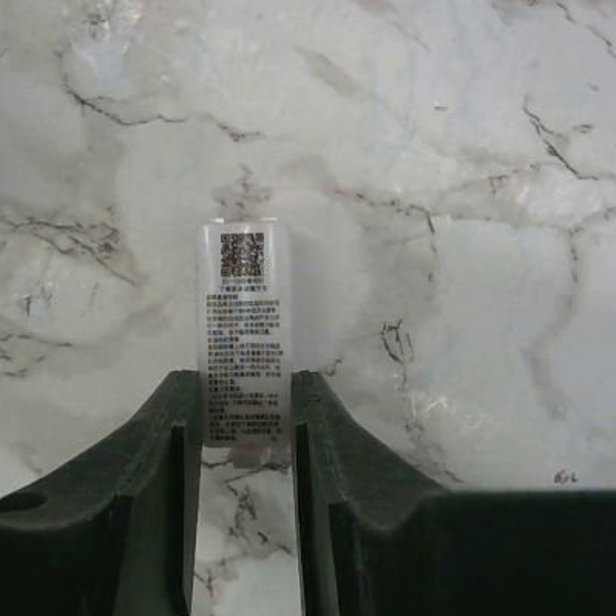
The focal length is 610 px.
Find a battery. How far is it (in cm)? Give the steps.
Position in the image: (244, 257)
Edge pixels: (241, 223), (247, 447)
Span in the image = sqrt((247 - 241)**2 + (447 - 223)**2) = 224 px
Real span ~ 5.4 cm
Depth = focal length * real span / span in the image = 610 * 5.4 / 224 = 14.7 cm
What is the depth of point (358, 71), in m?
0.163
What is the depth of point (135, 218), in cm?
17.3
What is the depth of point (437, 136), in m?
0.166
